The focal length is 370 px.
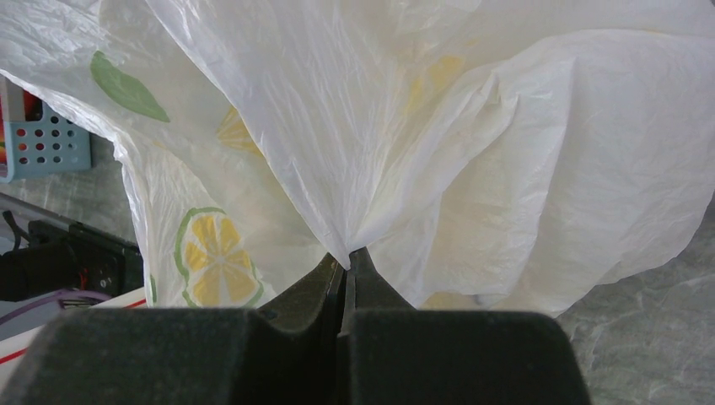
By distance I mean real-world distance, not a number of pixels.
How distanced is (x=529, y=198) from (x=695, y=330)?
0.133 metres

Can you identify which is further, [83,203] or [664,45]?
[83,203]

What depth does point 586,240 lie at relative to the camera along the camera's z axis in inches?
8.42

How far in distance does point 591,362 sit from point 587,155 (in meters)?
0.145

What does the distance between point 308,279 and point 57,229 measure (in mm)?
560

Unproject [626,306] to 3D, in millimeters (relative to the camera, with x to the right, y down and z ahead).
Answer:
(170, 68, 234)

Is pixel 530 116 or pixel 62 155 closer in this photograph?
pixel 530 116

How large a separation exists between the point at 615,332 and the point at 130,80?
36.3 centimetres

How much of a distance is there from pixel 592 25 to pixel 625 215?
112 mm

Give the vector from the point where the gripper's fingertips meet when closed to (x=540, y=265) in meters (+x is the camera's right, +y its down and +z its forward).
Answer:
(0.116, 0.021, 0.077)

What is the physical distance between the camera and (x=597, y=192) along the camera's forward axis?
8.24 inches

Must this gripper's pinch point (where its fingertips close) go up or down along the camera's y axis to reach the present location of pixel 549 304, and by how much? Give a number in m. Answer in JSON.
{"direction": "down", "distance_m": 0.047}

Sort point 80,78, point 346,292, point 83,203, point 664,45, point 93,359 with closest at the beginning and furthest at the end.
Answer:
point 93,359
point 346,292
point 664,45
point 80,78
point 83,203

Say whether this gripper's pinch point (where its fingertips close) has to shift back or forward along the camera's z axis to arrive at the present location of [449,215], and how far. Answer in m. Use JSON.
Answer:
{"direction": "forward", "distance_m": 0.078}

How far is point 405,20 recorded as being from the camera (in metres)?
0.215

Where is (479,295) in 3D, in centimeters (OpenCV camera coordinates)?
(7.4, 6.1, 23.4)

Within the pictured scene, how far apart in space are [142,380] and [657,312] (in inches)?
11.39

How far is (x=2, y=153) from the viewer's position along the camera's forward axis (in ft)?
1.367

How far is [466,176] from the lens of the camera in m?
0.223

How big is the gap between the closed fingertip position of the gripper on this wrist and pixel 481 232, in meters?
0.109

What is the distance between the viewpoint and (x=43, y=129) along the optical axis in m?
0.390

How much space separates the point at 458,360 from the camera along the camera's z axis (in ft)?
0.099

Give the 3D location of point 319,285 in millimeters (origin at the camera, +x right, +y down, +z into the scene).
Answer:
(-12, 22, 94)

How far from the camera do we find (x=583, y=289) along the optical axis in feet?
0.725

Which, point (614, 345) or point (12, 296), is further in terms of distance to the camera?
point (12, 296)

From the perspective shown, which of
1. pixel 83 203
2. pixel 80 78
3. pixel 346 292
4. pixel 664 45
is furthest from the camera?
pixel 83 203

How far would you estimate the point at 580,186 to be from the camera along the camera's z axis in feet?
0.693
